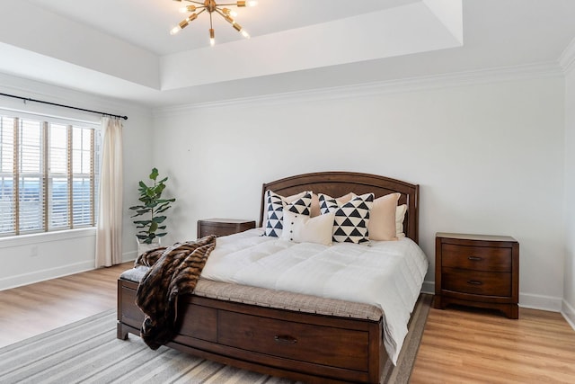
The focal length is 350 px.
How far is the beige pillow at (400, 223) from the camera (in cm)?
377.9
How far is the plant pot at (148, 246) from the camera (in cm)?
514.5
